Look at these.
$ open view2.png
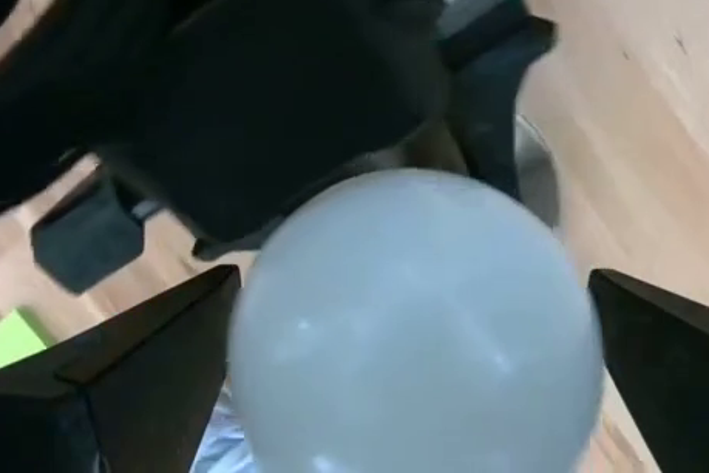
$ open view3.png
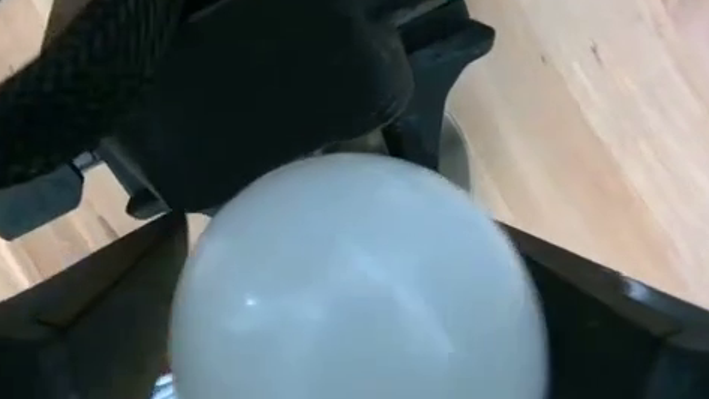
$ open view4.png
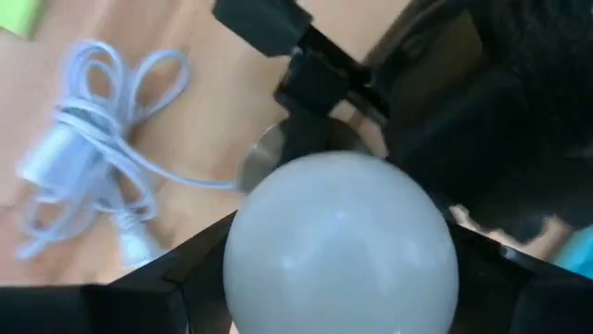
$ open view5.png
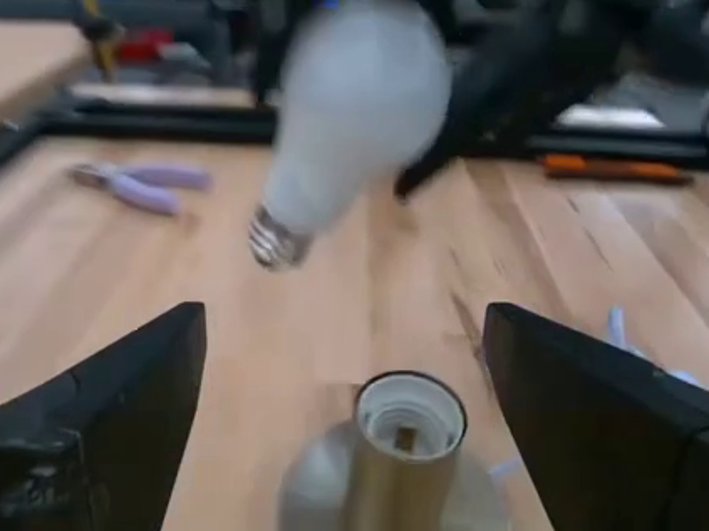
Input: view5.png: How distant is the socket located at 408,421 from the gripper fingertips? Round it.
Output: Straight-line range from the fingertips to the socket located at 408,421: 11 cm.
